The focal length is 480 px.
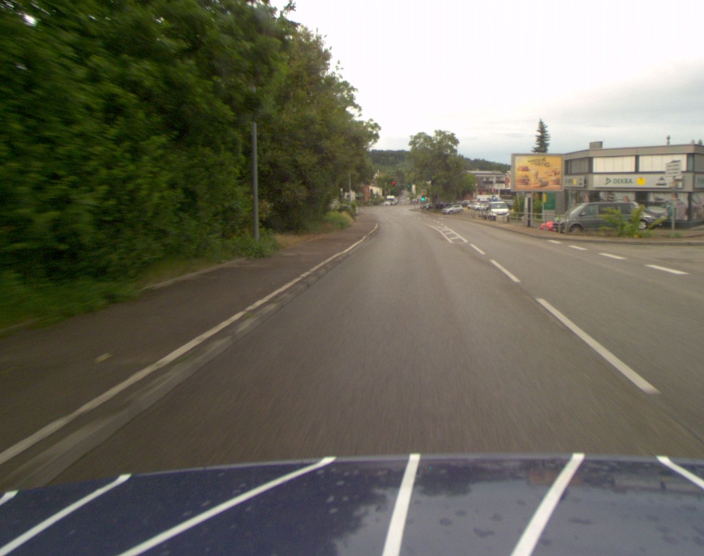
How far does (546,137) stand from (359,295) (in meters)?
52.0

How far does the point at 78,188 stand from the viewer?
7.41 m

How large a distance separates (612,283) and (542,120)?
51.2 meters

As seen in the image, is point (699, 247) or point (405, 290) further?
point (699, 247)

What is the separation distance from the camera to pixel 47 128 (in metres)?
6.59

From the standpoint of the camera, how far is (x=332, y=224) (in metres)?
30.6

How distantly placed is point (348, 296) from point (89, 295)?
13.5 feet

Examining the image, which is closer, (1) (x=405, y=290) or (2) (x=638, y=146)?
(1) (x=405, y=290)

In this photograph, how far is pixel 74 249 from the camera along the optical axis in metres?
7.87

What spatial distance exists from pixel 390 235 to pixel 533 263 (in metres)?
15.9

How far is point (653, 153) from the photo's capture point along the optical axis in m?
33.7

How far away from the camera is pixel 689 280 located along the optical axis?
891 cm

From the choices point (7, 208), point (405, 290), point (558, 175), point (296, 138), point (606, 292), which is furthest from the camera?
point (558, 175)

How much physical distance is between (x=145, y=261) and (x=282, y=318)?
3037 millimetres

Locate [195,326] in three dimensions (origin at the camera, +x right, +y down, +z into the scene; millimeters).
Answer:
(-2034, 608, 7022)

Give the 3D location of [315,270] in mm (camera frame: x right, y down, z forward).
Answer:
(-791, -223, 12286)

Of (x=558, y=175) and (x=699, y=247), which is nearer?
(x=699, y=247)

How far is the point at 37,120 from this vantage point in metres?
6.56

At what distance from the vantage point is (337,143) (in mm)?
22232

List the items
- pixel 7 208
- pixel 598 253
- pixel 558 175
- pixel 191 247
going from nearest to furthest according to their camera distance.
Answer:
pixel 7 208 < pixel 191 247 < pixel 598 253 < pixel 558 175

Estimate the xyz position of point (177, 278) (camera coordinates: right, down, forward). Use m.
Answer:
(-3.33, -0.05, 10.21)

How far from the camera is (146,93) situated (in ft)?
26.5

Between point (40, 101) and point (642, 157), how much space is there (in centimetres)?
3931
